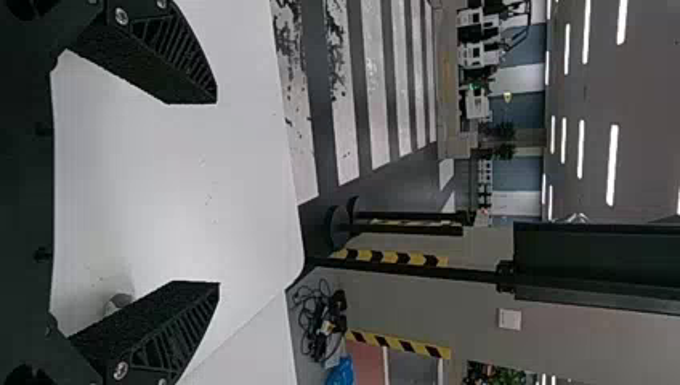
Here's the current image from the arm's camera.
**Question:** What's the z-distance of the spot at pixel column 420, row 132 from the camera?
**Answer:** 200 inches

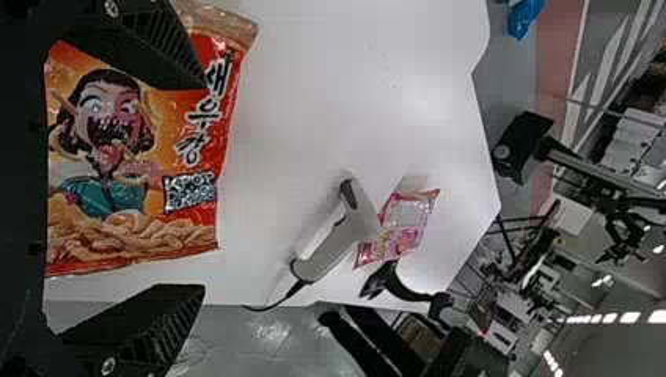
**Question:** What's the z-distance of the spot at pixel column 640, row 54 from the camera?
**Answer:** 277 inches

